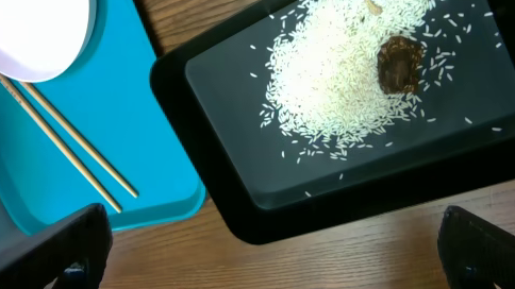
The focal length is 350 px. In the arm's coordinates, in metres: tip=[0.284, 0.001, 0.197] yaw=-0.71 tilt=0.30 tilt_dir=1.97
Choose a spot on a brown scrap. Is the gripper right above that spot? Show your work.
Brown scrap: pixel (399, 55)
Spot straight below the gripper: (340, 70)
Offset right in the picture ≈ 0.044 m
Offset up in the picture ≈ 0.016 m
Picture right, in the arm's axes = (cos(yaw), sin(yaw)) = (cos(-0.71), sin(-0.71)) = (0.758, -0.652)
Picture up, in the arm's axes = (-sin(yaw), cos(yaw)) = (0.652, 0.758)
Move = offset right × picture right + offset up × picture up = 0.044 × (0.758, -0.652) + 0.016 × (0.652, 0.758) = (0.044, -0.017) m
Goal = tip + move = (0.284, 0.001) + (0.044, -0.017) = (0.328, -0.016) m
Distance to move = √(0.044² + (-0.017)²) = 0.047 m
Lined up (within 0.02 m)? 0.047 ≥ 0.02, so no
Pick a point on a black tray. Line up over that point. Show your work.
Black tray: pixel (503, 91)
Spot straight below the gripper: (340, 70)
Offset right in the picture ≈ 0.120 m
Offset up in the picture ≈ -0.008 m
Picture right, in the arm's axes = (cos(yaw), sin(yaw)) = (cos(-0.71), sin(-0.71)) = (0.758, -0.652)
Picture up, in the arm's axes = (-sin(yaw), cos(yaw)) = (0.652, 0.758)
Move = offset right × picture right + offset up × picture up = 0.120 × (0.758, -0.652) + (-0.008) × (0.652, 0.758) = (0.086, -0.084) m
Goal = tip + move = (0.284, 0.001) + (0.086, -0.084) = (0.370, -0.083) m
Distance to move = √(0.086² + (-0.084)²) = 0.120 m
Already lined up (within 0.02 m)? 0.120 ≥ 0.02, so no
